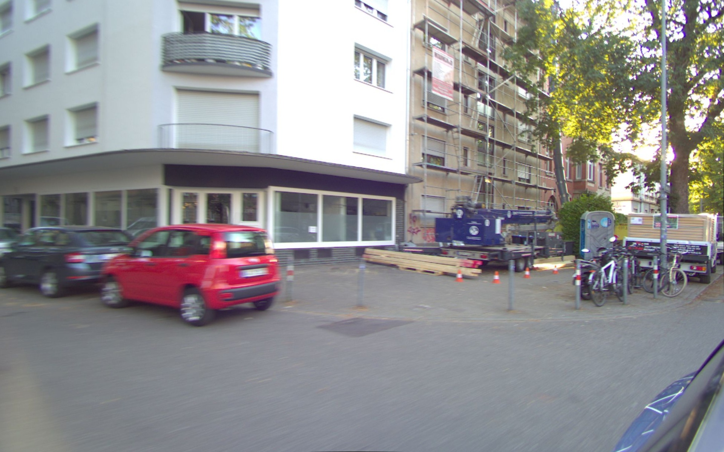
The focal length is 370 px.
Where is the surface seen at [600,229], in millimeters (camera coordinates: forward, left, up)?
(17607, -11427, -337)

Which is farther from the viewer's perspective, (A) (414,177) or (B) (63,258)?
(A) (414,177)

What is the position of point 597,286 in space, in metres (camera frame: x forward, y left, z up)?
(8.04, -5.16, -1.35)

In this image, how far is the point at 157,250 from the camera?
248 inches

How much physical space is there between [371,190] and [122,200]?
9026 mm

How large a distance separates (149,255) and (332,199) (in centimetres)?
914

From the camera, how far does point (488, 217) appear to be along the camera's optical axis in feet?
37.7

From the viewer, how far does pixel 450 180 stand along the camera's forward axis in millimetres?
18983

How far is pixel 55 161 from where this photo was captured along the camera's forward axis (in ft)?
39.4

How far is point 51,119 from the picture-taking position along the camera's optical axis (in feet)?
49.0

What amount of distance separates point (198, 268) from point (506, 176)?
18.9 m

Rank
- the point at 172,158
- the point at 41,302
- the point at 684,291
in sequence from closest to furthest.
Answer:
1. the point at 41,302
2. the point at 684,291
3. the point at 172,158

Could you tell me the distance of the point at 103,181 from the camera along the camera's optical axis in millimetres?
13432

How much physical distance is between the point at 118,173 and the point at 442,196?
13.8 metres

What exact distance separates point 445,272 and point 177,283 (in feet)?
27.1

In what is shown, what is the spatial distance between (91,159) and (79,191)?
3727 millimetres

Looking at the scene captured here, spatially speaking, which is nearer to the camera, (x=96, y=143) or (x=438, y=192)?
(x=96, y=143)

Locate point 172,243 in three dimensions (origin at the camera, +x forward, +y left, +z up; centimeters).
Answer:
(628, 309, -35)

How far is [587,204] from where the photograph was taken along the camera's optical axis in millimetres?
18993

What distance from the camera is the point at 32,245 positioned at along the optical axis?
27.0 ft

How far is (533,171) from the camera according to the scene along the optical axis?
25.4m

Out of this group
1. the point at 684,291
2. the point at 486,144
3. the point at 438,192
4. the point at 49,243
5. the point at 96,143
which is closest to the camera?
the point at 49,243

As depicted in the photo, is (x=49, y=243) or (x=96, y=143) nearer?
(x=49, y=243)
